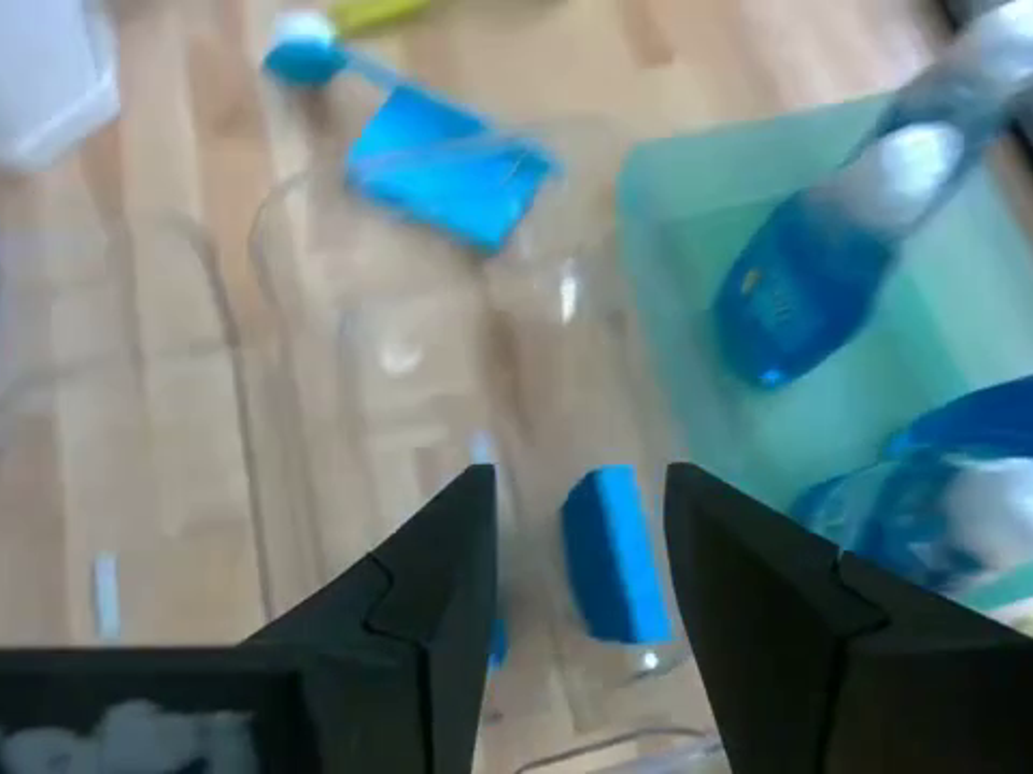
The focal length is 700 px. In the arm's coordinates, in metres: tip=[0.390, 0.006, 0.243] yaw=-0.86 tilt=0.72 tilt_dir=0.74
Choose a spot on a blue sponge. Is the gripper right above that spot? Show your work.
Blue sponge: pixel (612, 577)
Going straight down, the gripper lands at: (566, 598)
Gap right in the image: about 0.015 m
Gap up in the image: about 0.003 m
Image right, in the arm's axes = (cos(yaw), sin(yaw)) = (cos(-0.86), sin(-0.86)) = (0.652, -0.758)
Image up, in the arm's axes = (-sin(yaw), cos(yaw)) = (0.758, 0.652)
Move = gap right * image right + gap up * image up = 0.015 * (0.652, -0.758) + 0.003 * (0.758, 0.652) = (0.012, -0.009) m
Target = tip + move = (0.390, 0.006) + (0.012, -0.009) = (0.402, -0.003) m
Length of the move = sqrt(0.012^2 + (-0.009)^2) = 0.015 m
Lined up (within 0.02 m)? 0.015 < 0.02, so yes
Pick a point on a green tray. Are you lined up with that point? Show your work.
Green tray: pixel (971, 330)
Going straight down, the gripper lands at: (566, 598)
Gap right in the image: about 0.234 m
Gap up in the image: about 0.146 m
Image right, in the arm's axes = (cos(yaw), sin(yaw)) = (cos(-0.86), sin(-0.86)) = (0.652, -0.758)
Image up, in the arm's axes = (-sin(yaw), cos(yaw)) = (0.758, 0.652)
Move = gap right * image right + gap up * image up = 0.234 * (0.652, -0.758) + 0.146 * (0.758, 0.652) = (0.263, -0.082) m
Target = tip + move = (0.390, 0.006) + (0.263, -0.082) = (0.653, -0.076) m
Length of the move = sqrt(0.263^2 + (-0.082)^2) = 0.275 m
Lined up (within 0.02 m)? 0.275 >= 0.02, so no
